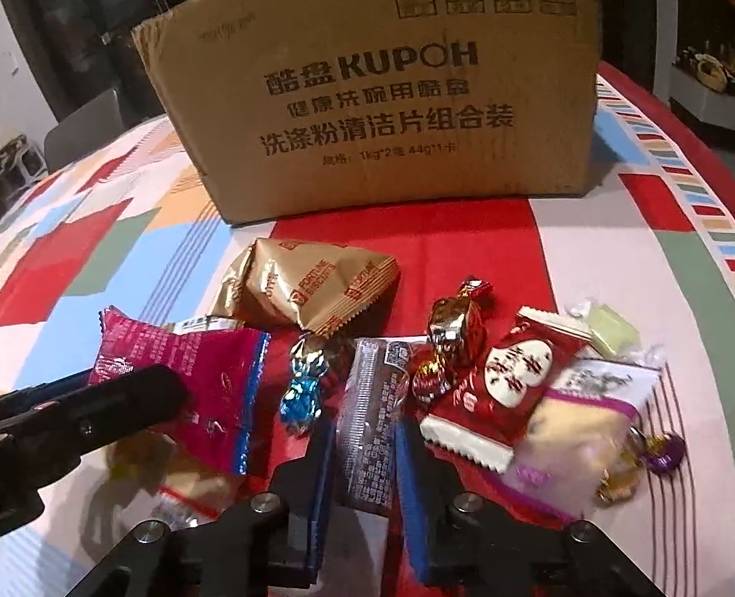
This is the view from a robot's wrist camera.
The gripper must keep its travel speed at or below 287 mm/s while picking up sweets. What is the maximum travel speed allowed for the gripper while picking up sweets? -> The gripper may travel at no more than 287 mm/s.
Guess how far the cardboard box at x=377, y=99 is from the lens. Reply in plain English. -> Its depth is about 17.4 centimetres.
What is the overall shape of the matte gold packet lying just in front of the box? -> Roughly a triangular pyramid
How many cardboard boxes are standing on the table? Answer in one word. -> One
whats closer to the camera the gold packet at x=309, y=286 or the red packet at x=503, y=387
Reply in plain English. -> The red packet, by the look of it.
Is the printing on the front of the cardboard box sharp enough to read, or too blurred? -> Mostly sharp enough to read
